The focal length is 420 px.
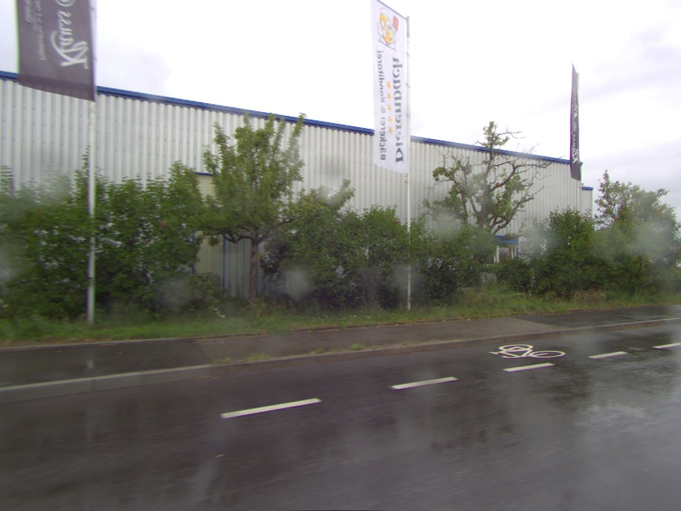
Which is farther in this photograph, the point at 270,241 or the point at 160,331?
the point at 270,241

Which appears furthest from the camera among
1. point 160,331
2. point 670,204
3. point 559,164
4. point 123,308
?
point 670,204

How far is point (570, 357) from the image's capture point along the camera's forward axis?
13.1m

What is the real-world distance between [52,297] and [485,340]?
27.2 feet

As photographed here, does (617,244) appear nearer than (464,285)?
No

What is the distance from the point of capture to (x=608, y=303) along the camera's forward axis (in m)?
13.4

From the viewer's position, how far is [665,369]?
1489cm

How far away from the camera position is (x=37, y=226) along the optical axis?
867 cm

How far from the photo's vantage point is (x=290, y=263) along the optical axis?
926 centimetres

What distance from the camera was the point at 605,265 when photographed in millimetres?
13920

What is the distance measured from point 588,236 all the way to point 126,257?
1256cm

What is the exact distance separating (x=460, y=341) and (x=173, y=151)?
9442 millimetres

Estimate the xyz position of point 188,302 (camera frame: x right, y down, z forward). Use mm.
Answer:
(-3624, 1070, 9987)

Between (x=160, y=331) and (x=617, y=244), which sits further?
(x=617, y=244)

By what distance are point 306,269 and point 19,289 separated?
5940 mm

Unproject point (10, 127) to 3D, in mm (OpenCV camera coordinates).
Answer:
(-8330, -3098, 10648)

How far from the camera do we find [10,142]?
1061 cm

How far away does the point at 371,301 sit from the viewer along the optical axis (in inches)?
438

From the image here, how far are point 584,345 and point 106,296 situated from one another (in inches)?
533

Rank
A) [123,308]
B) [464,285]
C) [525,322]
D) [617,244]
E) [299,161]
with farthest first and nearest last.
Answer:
1. [617,244]
2. [464,285]
3. [299,161]
4. [525,322]
5. [123,308]

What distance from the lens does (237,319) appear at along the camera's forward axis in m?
8.83

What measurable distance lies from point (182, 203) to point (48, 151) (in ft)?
13.6

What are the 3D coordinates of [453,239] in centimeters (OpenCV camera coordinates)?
(305, -43, 1137)
